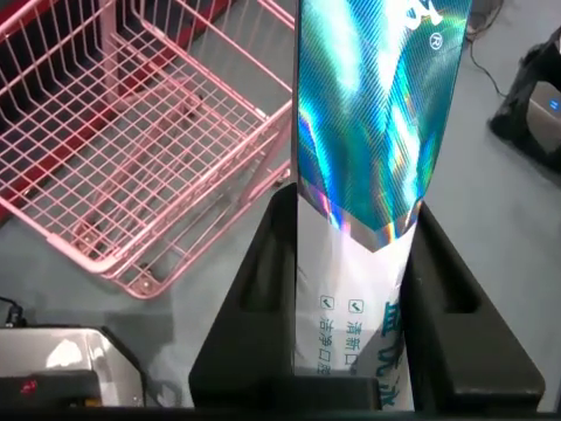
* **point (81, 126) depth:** 3.9 feet
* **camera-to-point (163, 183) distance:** 4.1 feet
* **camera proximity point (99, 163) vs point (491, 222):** Point (99, 163)
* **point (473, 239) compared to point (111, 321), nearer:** Point (111, 321)
